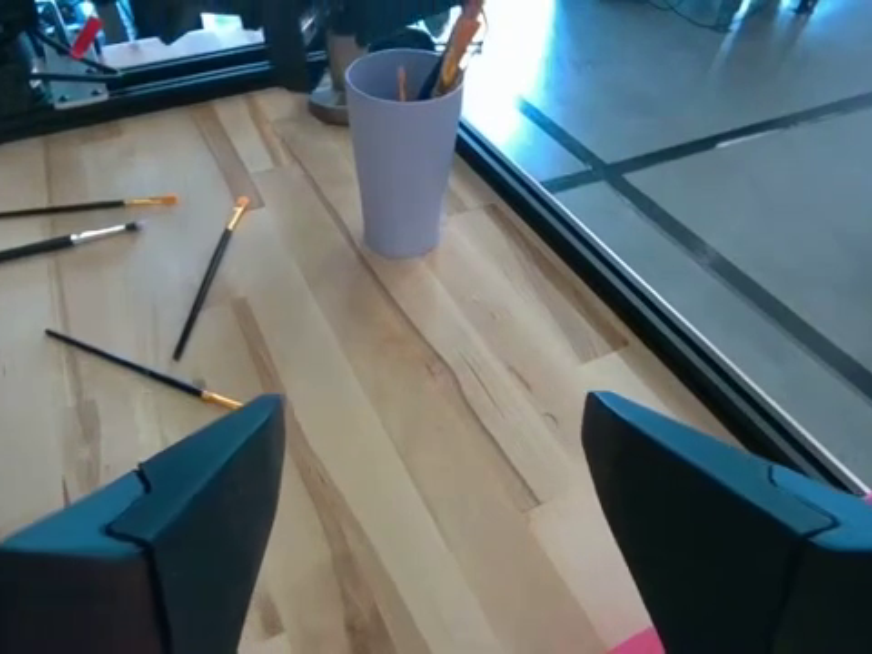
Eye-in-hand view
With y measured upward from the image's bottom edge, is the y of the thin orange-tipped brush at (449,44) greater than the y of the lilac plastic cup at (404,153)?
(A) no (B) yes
B
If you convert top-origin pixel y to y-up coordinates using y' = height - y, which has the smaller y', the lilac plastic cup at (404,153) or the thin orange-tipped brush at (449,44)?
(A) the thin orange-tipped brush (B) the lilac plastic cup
B
